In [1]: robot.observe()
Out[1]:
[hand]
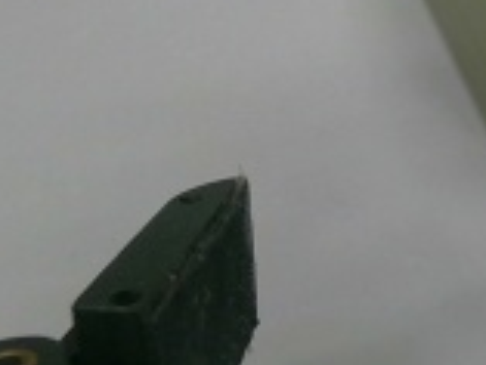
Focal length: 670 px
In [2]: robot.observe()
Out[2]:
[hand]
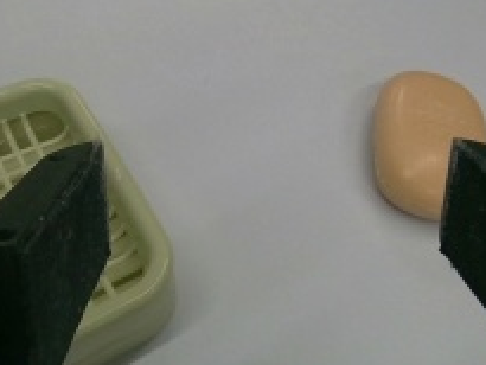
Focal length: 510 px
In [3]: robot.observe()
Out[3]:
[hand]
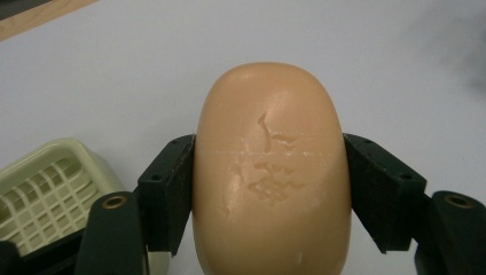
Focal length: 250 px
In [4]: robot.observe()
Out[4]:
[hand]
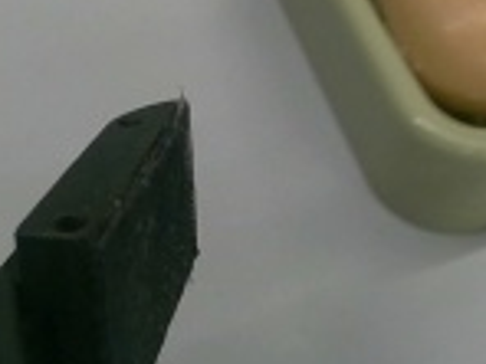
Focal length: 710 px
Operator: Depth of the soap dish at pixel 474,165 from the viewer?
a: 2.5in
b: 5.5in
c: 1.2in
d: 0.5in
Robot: b
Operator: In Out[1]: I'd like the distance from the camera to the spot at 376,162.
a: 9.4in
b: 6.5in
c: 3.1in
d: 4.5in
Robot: b
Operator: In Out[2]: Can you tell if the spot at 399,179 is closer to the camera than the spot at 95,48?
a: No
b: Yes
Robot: b
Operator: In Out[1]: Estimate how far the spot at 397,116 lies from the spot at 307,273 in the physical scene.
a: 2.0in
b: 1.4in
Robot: a
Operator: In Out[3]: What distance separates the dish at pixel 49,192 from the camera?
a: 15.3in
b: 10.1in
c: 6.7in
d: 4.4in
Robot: c
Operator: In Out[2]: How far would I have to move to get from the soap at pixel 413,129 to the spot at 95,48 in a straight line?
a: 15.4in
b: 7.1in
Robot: b
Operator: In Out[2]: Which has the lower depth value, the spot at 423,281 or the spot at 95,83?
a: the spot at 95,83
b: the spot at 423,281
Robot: b
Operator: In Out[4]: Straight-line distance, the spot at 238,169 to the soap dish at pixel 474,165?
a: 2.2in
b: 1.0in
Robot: a
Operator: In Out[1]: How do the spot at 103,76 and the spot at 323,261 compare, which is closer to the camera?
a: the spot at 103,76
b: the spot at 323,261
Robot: b
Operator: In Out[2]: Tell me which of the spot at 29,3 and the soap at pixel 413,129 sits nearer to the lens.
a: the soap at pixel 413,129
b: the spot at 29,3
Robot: a
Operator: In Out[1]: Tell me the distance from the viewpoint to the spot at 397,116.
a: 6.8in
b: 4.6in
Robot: a
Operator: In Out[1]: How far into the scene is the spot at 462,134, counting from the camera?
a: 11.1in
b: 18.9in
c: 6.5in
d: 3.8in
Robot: c
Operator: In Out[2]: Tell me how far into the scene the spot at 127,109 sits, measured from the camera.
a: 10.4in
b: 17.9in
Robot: a
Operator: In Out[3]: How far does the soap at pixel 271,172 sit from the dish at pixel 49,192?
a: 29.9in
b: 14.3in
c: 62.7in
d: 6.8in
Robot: d
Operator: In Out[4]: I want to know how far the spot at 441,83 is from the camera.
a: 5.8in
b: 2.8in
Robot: a
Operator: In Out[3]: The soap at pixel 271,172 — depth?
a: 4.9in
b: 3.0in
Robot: b
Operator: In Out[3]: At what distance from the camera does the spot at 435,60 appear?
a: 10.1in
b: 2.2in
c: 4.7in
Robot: a
